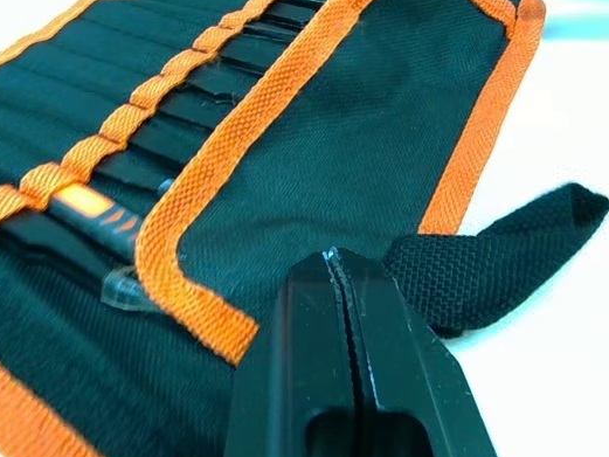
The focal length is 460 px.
How far does point (237, 175) lie from the point of view of this shot? Tell me briefly.
Roughly 11.5 cm from the viewpoint.
Depth estimate for point (138, 15), please. Answer in a sentence.
Point (138, 15) sits about 17.8 cm away.
What distance is point (429, 133) from the camera at? Tell me briefly.
About 13.5 cm from the camera.
